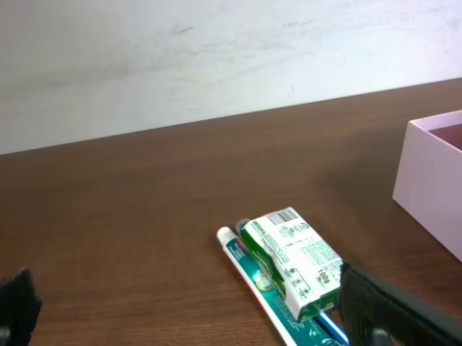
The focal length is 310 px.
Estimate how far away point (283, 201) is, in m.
0.374
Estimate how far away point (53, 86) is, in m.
0.593
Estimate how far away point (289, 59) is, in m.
0.558
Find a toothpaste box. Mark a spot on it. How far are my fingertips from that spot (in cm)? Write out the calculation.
Where the fingertips would meet: at (187, 284), depth ~ 9.5 cm
Toothpaste box: at (295, 256), depth ~ 24.5 cm
Ahead = object depth - fingertip depth = 24.5 - 9.5 = 15.0 cm
Right of the fingertips ~ 8.4 cm
Down from the fingertips ~ 3.1 cm
Straight-line distance = sqrt(ahead**2 + right**2 + down**2) = sqrt(15.0**2 + 8.4**2 + 3.1**2) = 17.5 cm
